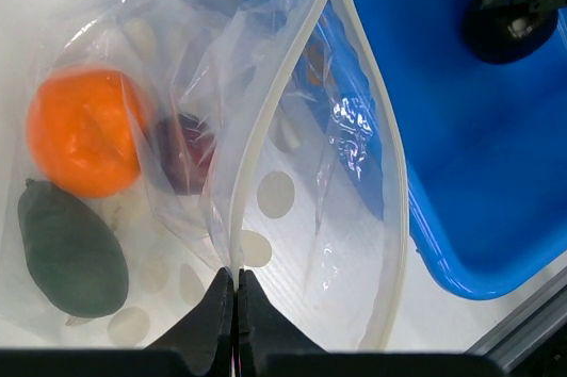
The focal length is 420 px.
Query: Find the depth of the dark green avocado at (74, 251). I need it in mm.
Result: About 292 millimetres.
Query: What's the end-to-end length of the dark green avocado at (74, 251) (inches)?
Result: Best guess, 4.3 inches.
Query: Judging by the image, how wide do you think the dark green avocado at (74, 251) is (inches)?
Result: Around 2.5 inches, I'd say.
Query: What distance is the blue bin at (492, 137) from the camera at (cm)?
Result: The blue bin at (492, 137) sits about 36.5 centimetres away.
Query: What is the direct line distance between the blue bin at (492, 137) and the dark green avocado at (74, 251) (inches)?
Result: Around 14.2 inches.
